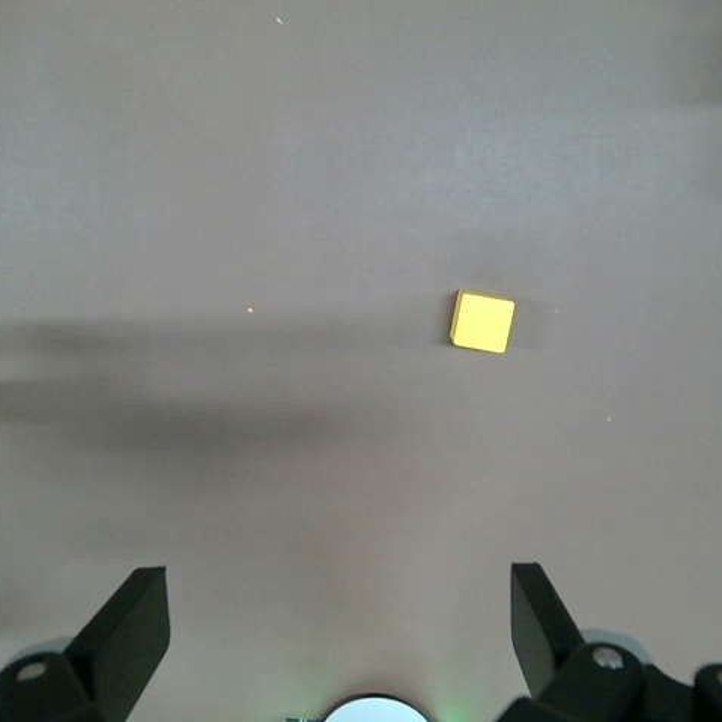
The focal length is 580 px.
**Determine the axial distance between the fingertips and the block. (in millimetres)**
393

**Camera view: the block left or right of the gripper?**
right

